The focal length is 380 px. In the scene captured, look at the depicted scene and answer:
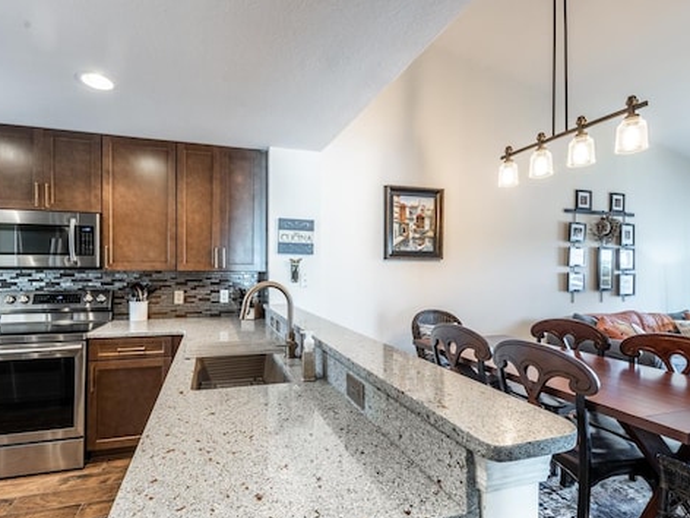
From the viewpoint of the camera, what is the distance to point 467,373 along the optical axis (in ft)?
8.04

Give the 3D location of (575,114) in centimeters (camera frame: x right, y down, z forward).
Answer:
(247, -157, 444)

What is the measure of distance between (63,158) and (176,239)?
0.94 meters

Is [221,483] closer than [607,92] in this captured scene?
Yes

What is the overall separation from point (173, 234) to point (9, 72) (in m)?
1.34

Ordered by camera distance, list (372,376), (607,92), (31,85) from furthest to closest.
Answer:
1. (607,92)
2. (31,85)
3. (372,376)

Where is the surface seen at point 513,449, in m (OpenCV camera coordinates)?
(0.28, 0.33, 0.70)

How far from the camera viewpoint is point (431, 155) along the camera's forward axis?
12.9 feet

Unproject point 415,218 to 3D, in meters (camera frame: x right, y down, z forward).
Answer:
(0.67, -0.40, 3.83)

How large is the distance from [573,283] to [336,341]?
3990mm

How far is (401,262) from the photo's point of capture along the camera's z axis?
3801 millimetres

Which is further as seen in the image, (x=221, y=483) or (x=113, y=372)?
(x=113, y=372)

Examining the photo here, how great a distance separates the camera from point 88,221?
254 cm

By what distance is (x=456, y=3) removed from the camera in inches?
54.1

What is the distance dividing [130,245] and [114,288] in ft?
1.44

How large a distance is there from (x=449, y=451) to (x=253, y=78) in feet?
5.88

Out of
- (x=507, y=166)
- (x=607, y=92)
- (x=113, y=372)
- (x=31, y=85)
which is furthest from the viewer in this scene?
(x=607, y=92)

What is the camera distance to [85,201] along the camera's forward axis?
255cm

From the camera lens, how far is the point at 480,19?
3446 mm

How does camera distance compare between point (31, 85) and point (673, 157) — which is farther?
point (673, 157)

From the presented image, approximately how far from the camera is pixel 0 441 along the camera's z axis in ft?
6.94

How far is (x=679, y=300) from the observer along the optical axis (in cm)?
530

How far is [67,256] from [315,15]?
2282 millimetres
